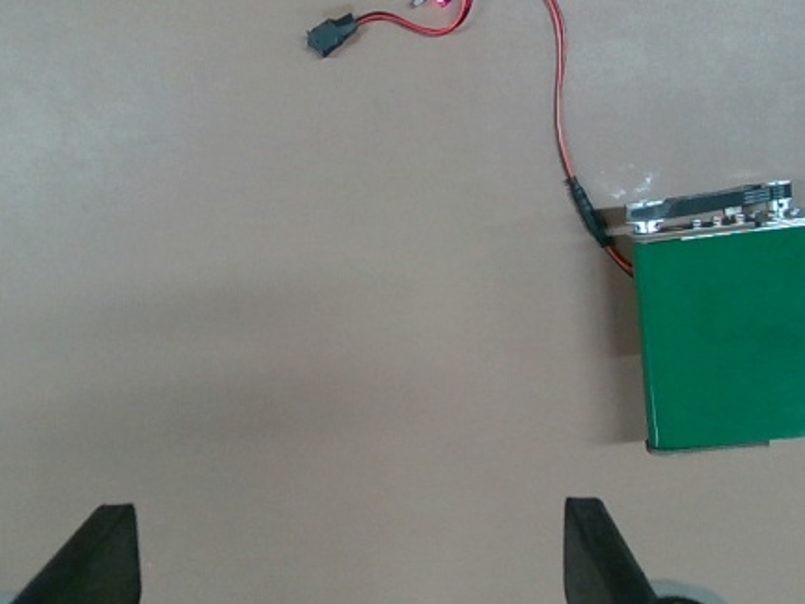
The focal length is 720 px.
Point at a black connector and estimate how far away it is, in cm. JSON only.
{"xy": [330, 32], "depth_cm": 53.7}
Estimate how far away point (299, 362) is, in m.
0.586
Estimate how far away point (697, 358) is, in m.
0.497
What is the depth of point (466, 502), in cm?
59.4
